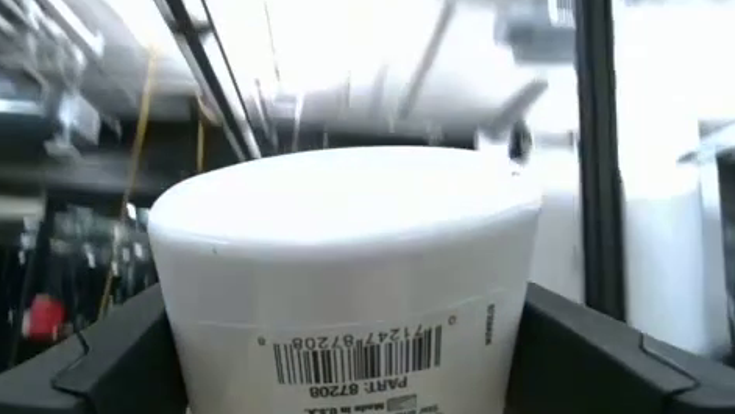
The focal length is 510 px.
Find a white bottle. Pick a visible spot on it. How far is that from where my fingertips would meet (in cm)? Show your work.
Where the fingertips would meet: at (348, 295), depth ≈ 11.0 cm
White bottle: at (345, 253), depth ≈ 6.4 cm
Ahead = object depth − fingertip depth = 6.4 − 11.0 = -4.6 cm
Right of the fingertips ≈ -0.4 cm
Down from the fingertips ≈ -1.3 cm
Straight-line distance = √(ahead² + right² + down²) = √((-4.6)² + (-0.4)² + (-1.3)²) = 4.8 cm
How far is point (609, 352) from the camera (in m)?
0.069
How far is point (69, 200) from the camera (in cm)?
462.5
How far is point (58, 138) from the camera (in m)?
4.678
